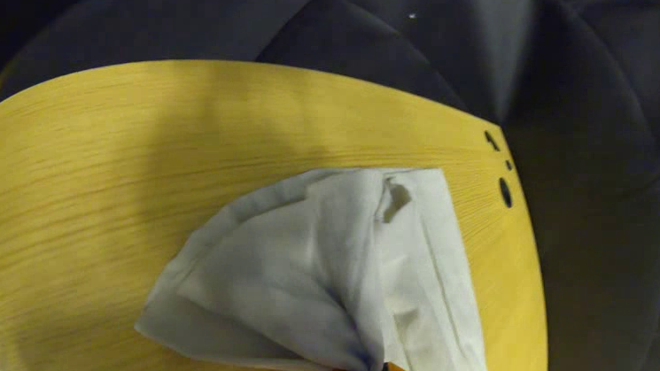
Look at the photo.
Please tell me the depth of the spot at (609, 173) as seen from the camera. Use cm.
I'd estimate 30.4 centimetres.
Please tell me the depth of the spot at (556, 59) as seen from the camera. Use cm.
I'd estimate 34.8 centimetres.
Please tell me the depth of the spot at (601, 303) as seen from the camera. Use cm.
I'd estimate 31.2 centimetres.
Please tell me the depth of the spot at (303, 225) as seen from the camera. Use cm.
I'd estimate 13.5 centimetres.
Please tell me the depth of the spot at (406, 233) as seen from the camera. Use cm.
I'd estimate 18.6 centimetres.
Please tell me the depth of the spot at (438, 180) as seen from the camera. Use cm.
I'd estimate 25.1 centimetres.
